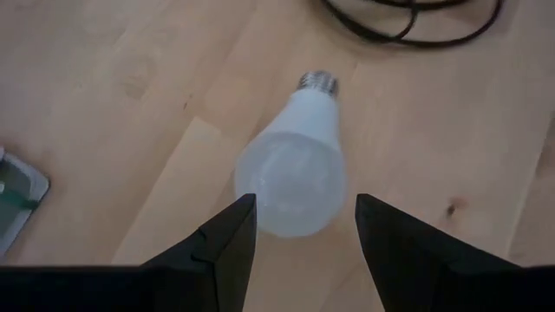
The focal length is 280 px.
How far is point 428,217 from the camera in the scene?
6.61 inches

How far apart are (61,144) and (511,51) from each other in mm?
315

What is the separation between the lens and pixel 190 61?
0.659 ft

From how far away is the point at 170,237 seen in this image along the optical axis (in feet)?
0.572

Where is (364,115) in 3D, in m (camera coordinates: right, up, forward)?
(0.056, 0.028, 0.184)

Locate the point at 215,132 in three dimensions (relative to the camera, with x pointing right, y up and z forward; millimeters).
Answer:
(-43, 18, 188)

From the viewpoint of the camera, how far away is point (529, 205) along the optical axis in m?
0.166

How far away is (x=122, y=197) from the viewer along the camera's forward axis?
0.182 m

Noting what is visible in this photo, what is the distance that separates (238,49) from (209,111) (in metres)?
0.050

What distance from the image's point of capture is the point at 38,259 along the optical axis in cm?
17.6

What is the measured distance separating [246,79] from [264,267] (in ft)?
0.407

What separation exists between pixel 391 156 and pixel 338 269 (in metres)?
0.077

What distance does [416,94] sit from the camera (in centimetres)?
18.6

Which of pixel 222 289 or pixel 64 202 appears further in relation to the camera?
pixel 64 202

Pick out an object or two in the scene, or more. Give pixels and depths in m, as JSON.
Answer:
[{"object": "white lightbulb", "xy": [295, 165], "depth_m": 0.123}]

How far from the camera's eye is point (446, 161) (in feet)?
0.573

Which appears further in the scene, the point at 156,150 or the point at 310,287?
the point at 156,150

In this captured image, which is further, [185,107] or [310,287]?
[185,107]
